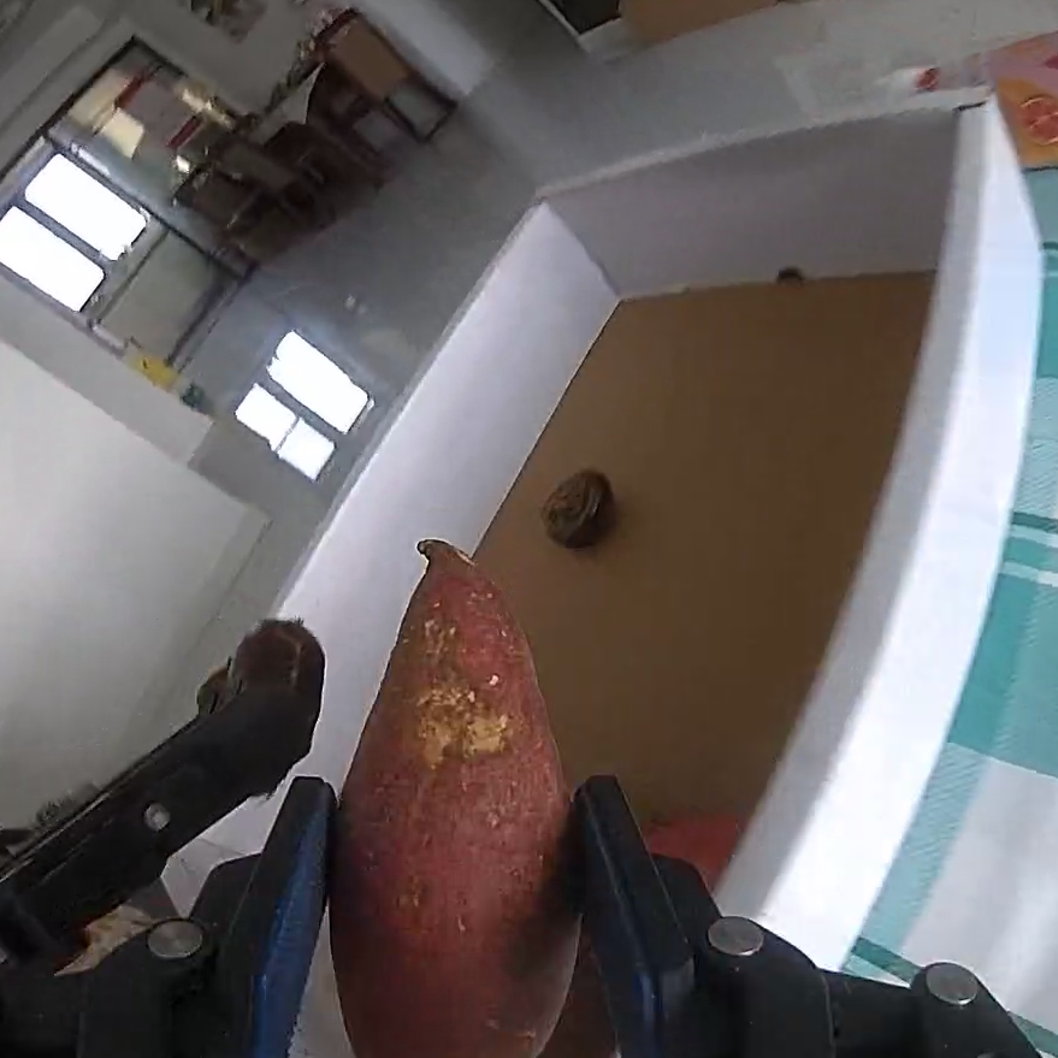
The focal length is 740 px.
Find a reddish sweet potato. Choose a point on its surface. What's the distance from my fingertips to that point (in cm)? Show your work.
Where the fingertips would meet: pixel (456, 812), depth ≈ 12.9 cm
Reddish sweet potato: pixel (455, 923), depth ≈ 8.7 cm
Ahead = object depth − fingertip depth = 8.7 − 12.9 = -4.2 cm
Right of the fingertips ≈ -0.1 cm
Down from the fingertips ≈ 0.3 cm
Distance = √(ahead² + right² + down²) = √((-4.2)² + (-0.1)² + 0.3²) = 4.2 cm
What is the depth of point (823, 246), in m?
0.331
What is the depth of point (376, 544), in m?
0.410
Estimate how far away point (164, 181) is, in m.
4.131
